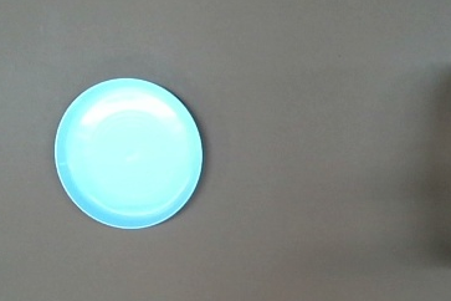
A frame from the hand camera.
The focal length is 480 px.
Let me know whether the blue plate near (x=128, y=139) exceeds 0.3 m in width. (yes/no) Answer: no
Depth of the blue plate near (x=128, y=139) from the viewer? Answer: 0.601 m
